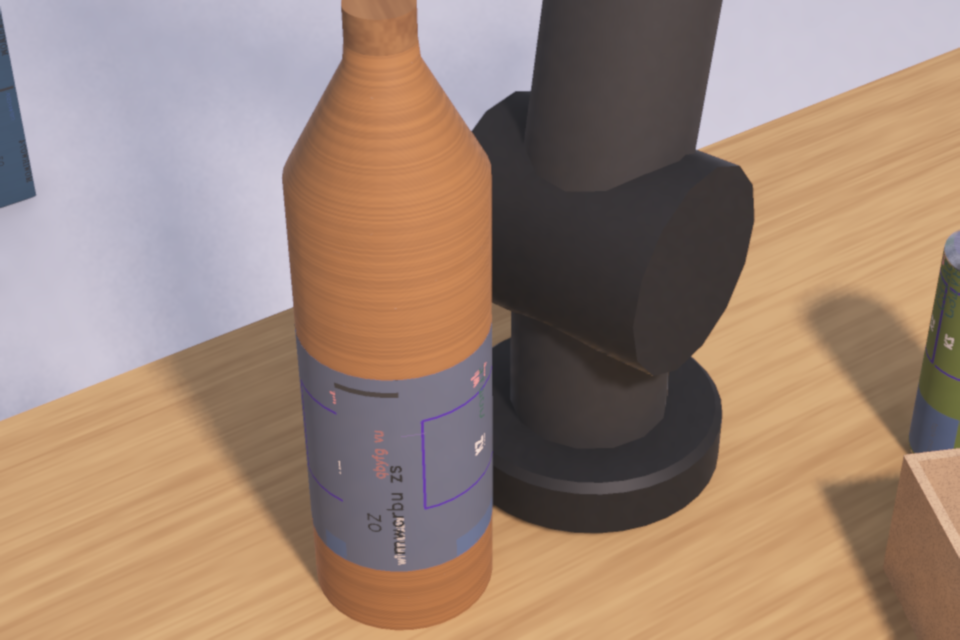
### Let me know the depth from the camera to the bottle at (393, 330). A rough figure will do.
Around 730 mm.

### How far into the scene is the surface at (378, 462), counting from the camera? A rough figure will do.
Looks like 775 mm.

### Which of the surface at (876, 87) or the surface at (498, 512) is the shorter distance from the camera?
That's the surface at (498, 512).

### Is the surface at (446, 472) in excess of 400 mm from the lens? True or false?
True

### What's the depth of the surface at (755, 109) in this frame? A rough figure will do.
Roughly 2520 mm.

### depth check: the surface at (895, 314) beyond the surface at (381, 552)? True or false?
True

